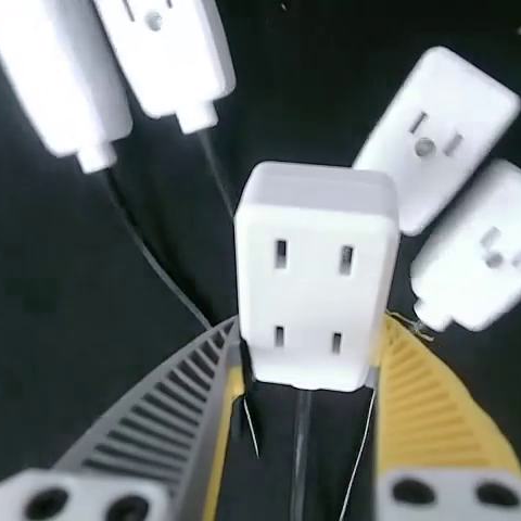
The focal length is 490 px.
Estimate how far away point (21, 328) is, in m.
0.21
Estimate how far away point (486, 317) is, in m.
0.16
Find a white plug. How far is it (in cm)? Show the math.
Position in the image: (449, 111)
Edges: (388, 109), (471, 172)
Apparent span = sqrt((471 - 388)^2 + (172 - 109)^2) = 104 px
True span: about 3.1 cm
Depth = focal length * true span / apparent span = 490 * 3.1 / 104 = 14.6 cm
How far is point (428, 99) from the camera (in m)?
0.14
